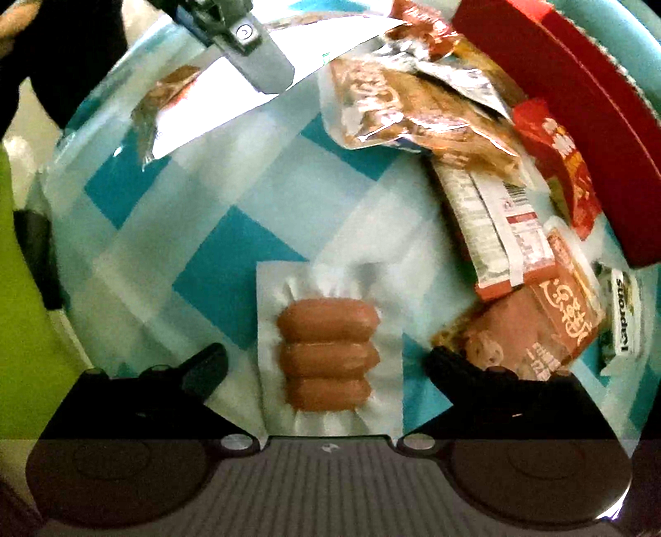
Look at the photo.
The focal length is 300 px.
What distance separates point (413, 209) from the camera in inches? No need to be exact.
6in
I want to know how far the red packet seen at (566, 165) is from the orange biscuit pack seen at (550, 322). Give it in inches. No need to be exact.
4in
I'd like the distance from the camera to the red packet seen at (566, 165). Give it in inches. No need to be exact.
6in
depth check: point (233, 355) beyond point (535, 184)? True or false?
false
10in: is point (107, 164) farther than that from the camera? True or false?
false
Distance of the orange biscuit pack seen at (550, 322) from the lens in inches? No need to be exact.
6in
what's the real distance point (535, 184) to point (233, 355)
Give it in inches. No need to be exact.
8in
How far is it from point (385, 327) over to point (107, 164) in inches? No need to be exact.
7in
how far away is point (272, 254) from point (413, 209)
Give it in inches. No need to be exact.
3in
